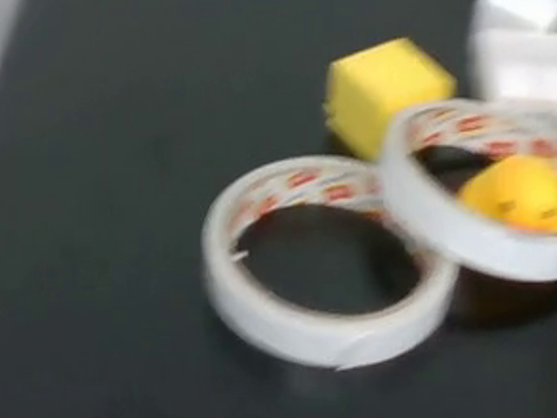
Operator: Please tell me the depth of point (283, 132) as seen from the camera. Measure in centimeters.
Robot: Maybe 53.1cm.
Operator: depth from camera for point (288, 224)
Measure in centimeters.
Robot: Somewhere near 48.3cm.
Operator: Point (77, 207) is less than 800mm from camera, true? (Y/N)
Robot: Y
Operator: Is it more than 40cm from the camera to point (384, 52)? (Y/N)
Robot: Y
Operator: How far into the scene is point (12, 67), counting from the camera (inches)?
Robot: The depth is 21.9in.
